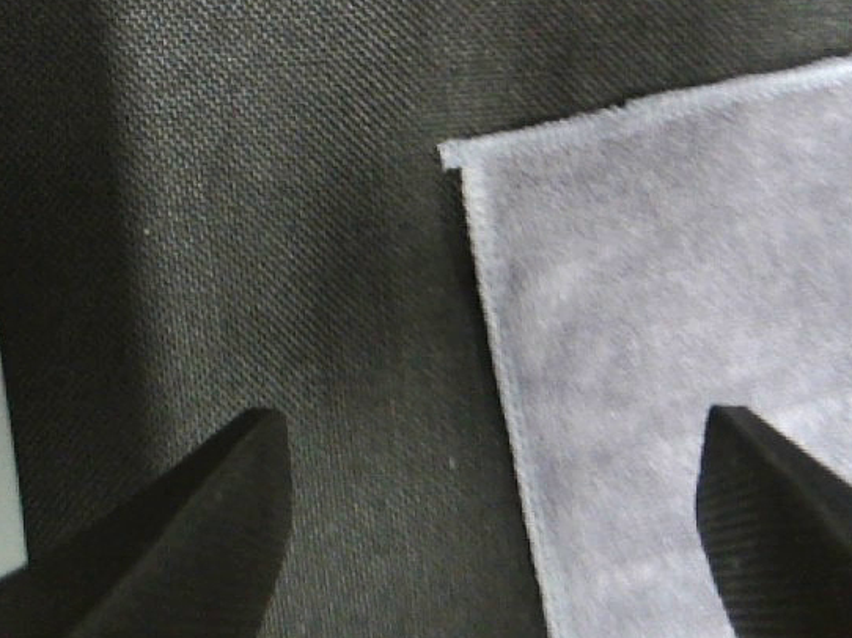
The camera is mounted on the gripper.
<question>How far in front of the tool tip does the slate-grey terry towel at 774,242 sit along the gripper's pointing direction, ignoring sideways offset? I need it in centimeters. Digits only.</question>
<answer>7</answer>
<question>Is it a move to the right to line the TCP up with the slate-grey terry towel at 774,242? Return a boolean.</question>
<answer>true</answer>
